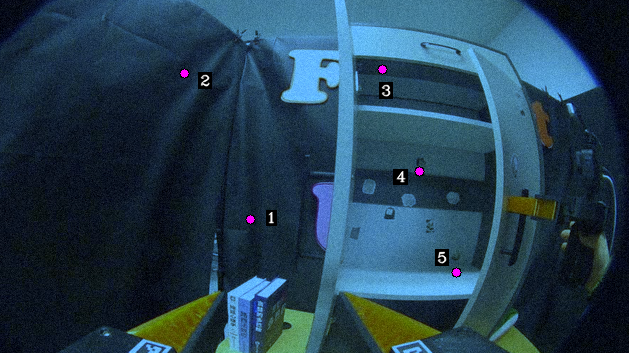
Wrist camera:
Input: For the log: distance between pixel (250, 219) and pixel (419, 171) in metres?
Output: 0.612 m
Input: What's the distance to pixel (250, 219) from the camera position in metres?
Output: 0.779 m
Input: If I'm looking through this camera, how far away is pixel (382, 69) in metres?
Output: 0.521 m
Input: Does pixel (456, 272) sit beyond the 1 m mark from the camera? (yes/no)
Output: no
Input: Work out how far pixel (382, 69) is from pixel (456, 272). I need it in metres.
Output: 0.672 m
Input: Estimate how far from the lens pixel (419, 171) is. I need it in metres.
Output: 0.684 m
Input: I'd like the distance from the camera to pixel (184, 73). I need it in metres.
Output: 0.511 m
